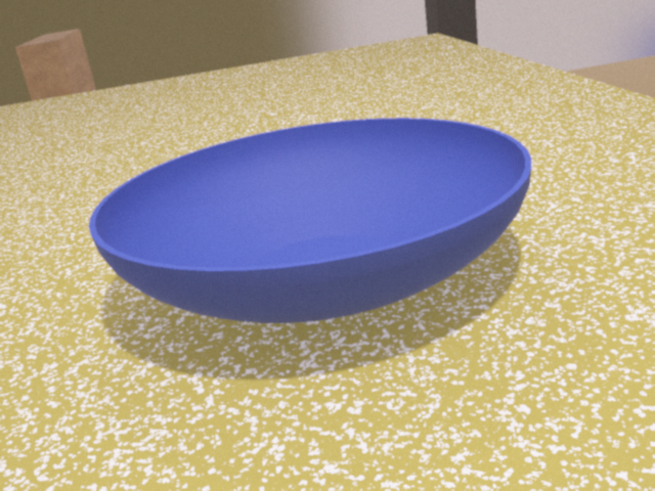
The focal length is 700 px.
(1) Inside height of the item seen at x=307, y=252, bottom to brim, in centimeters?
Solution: 4.1 cm.
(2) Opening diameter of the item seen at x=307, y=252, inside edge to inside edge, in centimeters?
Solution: 15.9 cm.
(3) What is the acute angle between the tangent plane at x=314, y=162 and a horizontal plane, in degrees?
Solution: 52°.
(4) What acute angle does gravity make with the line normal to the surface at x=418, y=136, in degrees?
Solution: 71°.
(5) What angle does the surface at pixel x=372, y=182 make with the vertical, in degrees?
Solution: 54°.
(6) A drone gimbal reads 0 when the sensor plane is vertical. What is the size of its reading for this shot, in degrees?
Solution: 23°.
